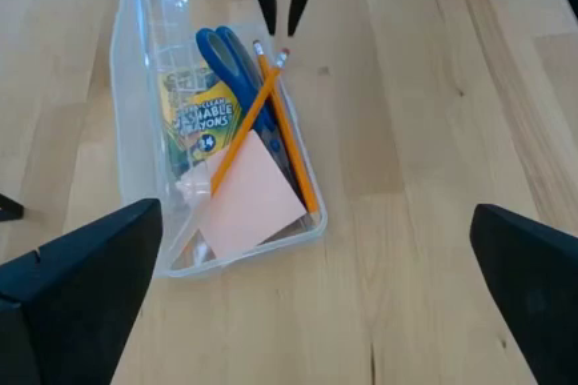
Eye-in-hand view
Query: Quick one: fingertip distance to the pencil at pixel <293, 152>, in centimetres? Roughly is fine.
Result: 25 centimetres.
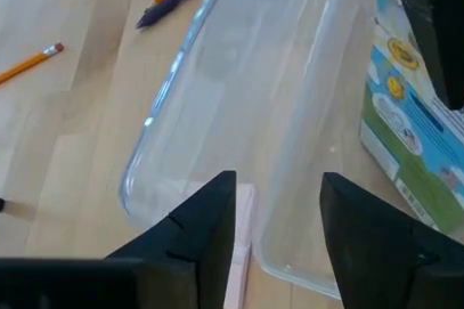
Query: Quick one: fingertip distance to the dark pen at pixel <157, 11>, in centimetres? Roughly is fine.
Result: 29 centimetres.
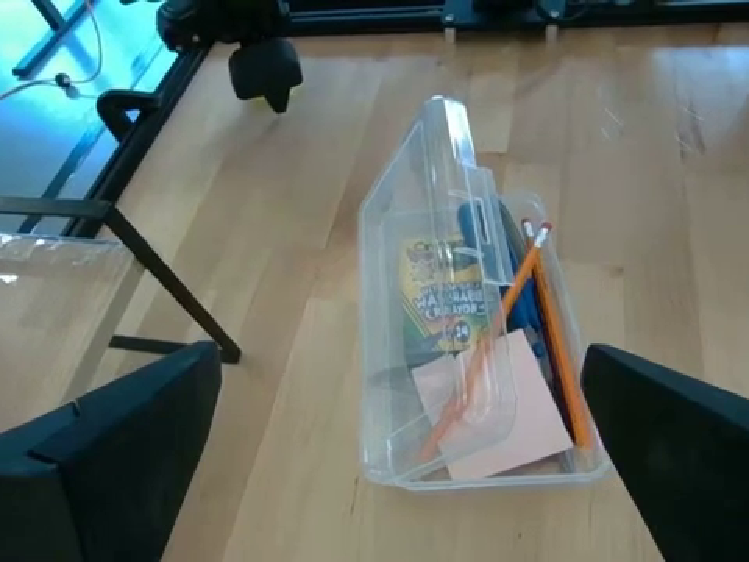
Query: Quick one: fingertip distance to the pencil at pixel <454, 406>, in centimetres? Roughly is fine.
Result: 23 centimetres.
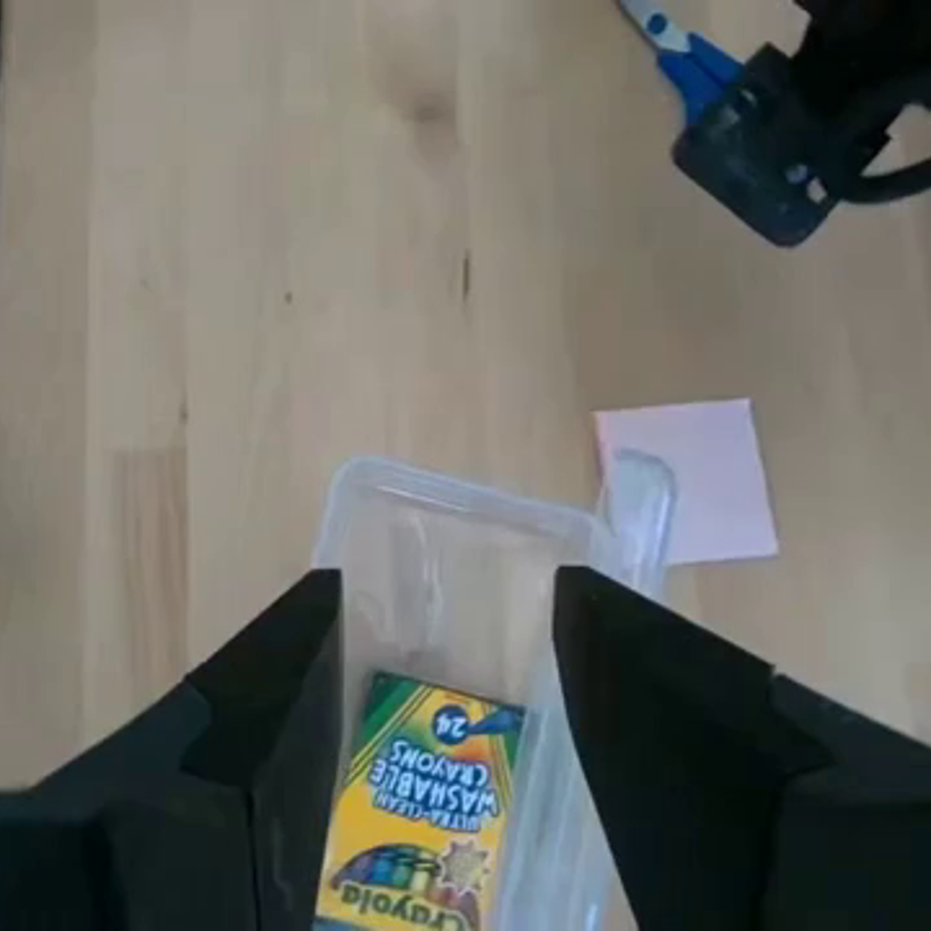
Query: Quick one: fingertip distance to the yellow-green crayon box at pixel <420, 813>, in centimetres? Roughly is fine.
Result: 26 centimetres.
